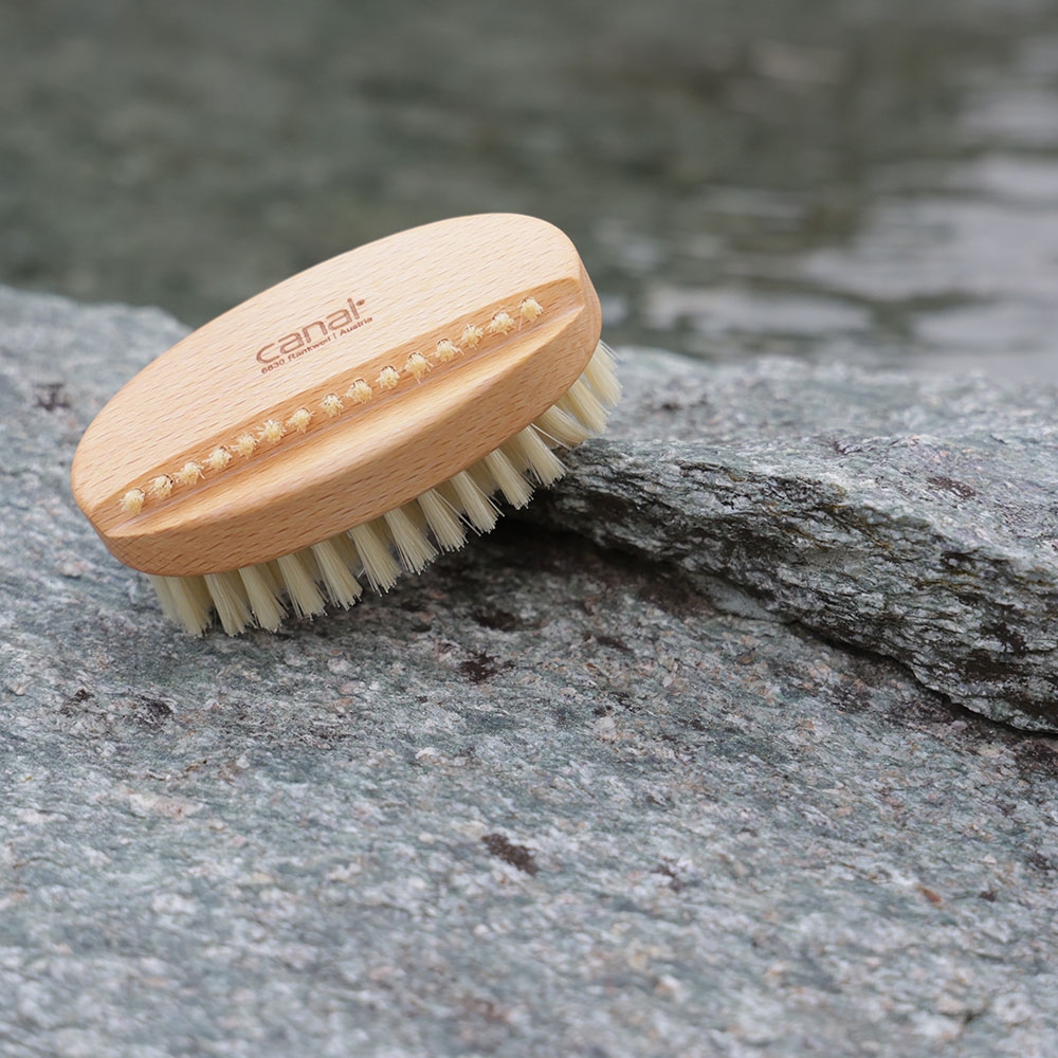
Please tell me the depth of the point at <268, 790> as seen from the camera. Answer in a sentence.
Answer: The range from the camera to the point at <268, 790> is 27.6 cm.
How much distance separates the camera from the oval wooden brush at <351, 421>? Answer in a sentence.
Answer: The estimated depth of the oval wooden brush at <351, 421> from the camera is 29.5 cm.
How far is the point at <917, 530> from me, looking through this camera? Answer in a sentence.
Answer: The photo places the point at <917, 530> at a depth of 28.3 cm.
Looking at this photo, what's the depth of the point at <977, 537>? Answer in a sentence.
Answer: The z-distance from the camera to the point at <977, 537> is 28.1 cm.
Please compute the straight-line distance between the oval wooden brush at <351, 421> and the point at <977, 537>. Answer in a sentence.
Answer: Taking depth into account, the oval wooden brush at <351, 421> and the point at <977, 537> are 10.1 cm apart.
